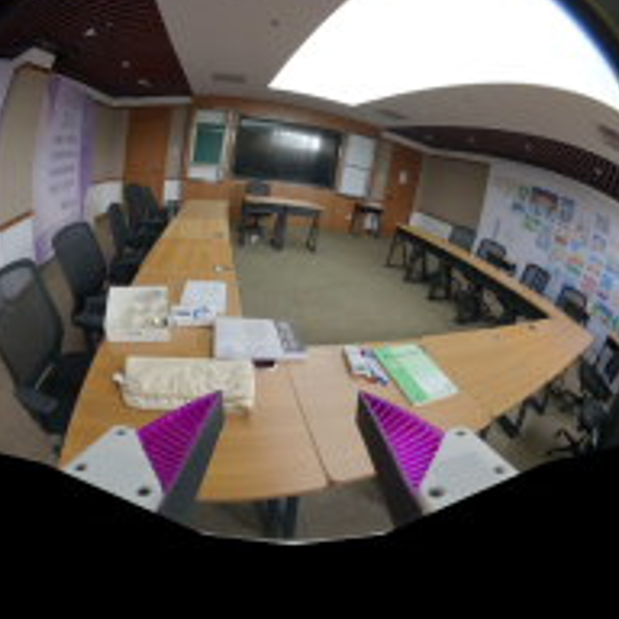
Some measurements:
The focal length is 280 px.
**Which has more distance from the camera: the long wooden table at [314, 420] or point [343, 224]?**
Point [343, 224]

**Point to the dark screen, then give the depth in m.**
[285, 153], 5.2 m

